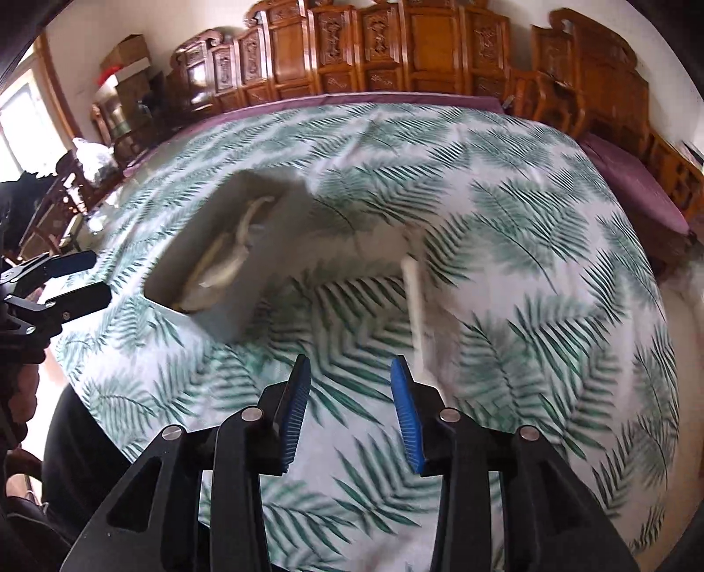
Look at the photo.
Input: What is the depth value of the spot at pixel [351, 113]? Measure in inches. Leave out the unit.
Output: 20.5
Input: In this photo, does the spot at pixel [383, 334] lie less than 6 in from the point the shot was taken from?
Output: Nope.
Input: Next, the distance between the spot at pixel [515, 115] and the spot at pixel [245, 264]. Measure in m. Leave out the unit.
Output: 1.023
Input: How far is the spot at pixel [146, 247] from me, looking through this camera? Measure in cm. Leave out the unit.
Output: 35.1
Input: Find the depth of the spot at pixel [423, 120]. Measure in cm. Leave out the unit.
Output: 45.6
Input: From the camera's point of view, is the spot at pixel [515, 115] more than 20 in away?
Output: Yep.
